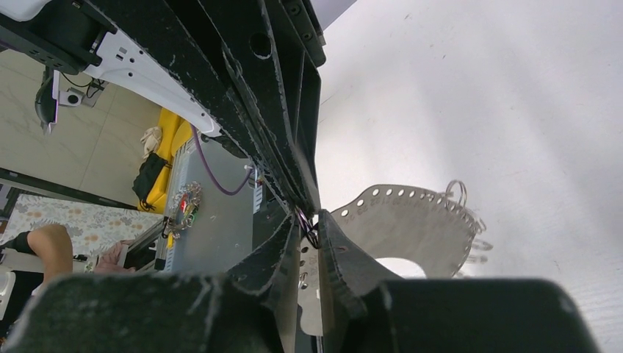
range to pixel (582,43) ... 32.1 centimeters
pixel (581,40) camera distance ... 32.4 centimeters
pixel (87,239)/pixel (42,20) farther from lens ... pixel (87,239)
